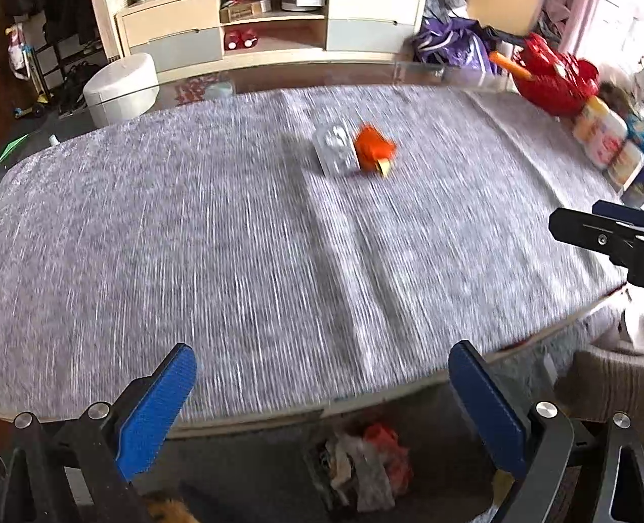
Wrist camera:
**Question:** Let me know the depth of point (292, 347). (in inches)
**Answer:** approx. 8.1 inches

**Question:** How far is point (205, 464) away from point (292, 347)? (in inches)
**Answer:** approx. 17.3 inches

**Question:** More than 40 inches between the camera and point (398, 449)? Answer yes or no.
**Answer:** no

